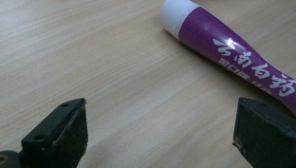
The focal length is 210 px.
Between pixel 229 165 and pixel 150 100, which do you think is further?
pixel 150 100

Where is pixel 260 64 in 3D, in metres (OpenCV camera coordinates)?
(0.070, -0.012, 0.130)

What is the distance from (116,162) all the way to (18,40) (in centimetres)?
12.0

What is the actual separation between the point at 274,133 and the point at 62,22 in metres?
0.167

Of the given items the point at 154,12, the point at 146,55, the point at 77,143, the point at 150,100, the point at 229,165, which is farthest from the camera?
the point at 154,12

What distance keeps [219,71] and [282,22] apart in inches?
3.72

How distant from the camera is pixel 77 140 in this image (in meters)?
0.082

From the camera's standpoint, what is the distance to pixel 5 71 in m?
0.139

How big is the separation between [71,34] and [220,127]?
13.0 centimetres

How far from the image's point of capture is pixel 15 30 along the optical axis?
0.161m

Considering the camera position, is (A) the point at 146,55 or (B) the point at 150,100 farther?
(A) the point at 146,55

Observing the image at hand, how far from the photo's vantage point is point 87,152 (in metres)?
0.114

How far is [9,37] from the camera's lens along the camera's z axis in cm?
15.7

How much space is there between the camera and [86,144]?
0.110m

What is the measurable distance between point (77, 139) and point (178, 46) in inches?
4.49

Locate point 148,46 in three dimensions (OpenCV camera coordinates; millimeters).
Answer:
(0, -29, 164)

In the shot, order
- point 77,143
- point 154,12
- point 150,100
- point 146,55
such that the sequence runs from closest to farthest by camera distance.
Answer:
1. point 77,143
2. point 150,100
3. point 146,55
4. point 154,12

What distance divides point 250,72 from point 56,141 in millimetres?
119

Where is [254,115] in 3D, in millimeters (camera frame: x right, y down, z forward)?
(41, 12, 78)

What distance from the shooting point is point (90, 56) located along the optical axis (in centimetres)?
15.3

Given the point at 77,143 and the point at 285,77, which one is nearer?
the point at 77,143

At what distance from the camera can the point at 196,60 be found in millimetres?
161

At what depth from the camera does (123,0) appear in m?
0.195
